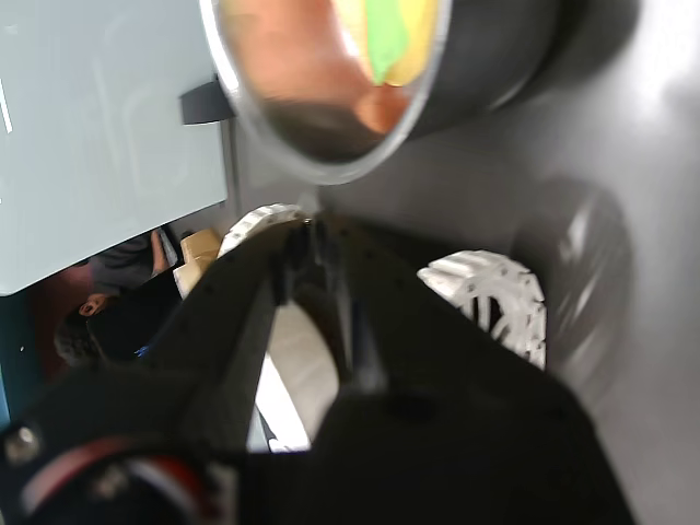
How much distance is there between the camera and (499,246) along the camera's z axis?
27.8cm

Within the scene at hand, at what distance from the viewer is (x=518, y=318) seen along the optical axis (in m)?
0.26

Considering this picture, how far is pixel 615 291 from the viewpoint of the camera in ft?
0.70

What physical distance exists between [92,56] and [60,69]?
1.55 inches

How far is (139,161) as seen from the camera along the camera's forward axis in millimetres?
518

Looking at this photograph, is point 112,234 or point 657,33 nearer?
point 657,33

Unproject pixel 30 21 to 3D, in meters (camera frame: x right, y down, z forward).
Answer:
(-0.329, -0.261, 0.343)

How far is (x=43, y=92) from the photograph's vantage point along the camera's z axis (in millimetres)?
398

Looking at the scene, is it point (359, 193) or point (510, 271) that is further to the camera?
point (359, 193)

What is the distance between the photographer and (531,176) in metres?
0.24

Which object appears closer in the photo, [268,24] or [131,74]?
[268,24]

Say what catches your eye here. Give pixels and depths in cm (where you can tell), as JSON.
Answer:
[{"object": "pan", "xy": [327, 168]}, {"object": "carrot", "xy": [289, 61], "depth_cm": 28.5}]

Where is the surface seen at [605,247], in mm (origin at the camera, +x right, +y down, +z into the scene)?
(138, -9, 212)

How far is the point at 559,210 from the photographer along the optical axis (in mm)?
230

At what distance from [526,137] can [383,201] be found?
14.8cm

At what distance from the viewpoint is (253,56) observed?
0.28 meters

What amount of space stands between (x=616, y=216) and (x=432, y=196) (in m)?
0.14

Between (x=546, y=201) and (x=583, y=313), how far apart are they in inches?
2.64
